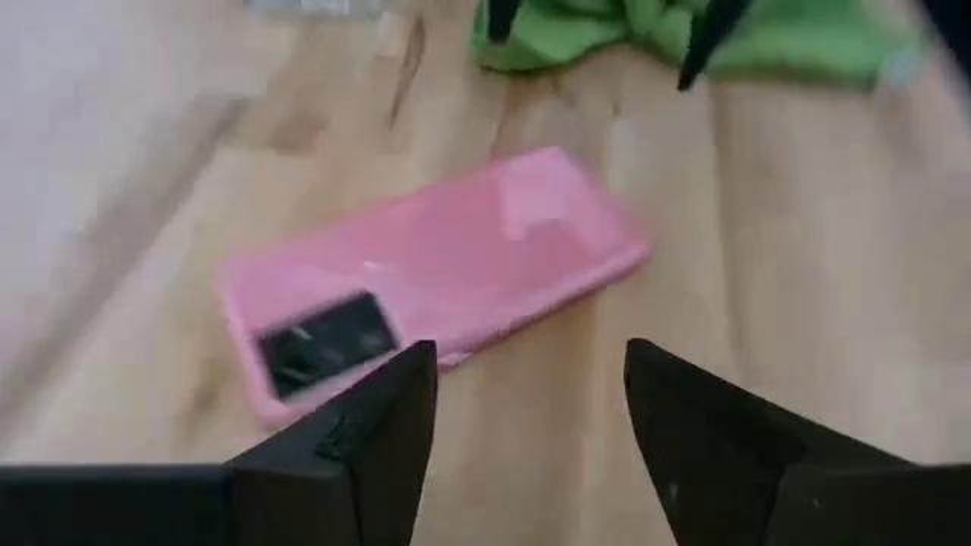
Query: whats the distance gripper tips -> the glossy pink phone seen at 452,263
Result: around 9.0 cm
